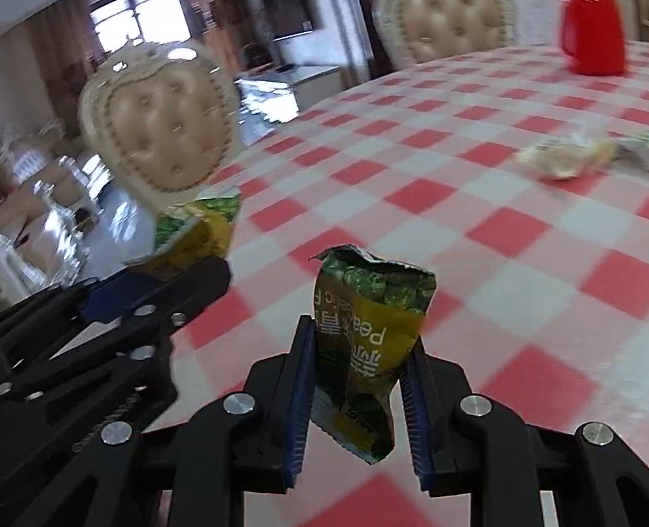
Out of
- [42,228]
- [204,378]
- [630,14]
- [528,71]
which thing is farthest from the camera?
[42,228]

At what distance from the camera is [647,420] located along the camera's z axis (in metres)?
0.148

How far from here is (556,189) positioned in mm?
335

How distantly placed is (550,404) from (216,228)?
191 mm

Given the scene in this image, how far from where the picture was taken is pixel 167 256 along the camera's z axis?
6.73 inches

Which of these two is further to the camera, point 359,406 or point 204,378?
point 204,378

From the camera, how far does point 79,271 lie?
2.379m

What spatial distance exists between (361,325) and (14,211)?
118.46 inches

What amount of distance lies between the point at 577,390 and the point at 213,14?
577.5cm

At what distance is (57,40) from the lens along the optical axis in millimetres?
3884

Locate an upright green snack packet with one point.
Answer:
(365,344)

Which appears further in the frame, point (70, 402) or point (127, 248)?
point (127, 248)

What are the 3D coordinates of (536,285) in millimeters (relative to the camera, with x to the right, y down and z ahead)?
(147, 17, 253)

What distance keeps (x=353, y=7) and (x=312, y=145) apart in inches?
97.05

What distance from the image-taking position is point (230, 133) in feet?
4.219

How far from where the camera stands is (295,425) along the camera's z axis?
0.080 metres

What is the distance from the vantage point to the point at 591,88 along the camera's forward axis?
1.737 ft

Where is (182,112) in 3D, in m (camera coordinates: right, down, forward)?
(-0.452, -0.461, 1.143)
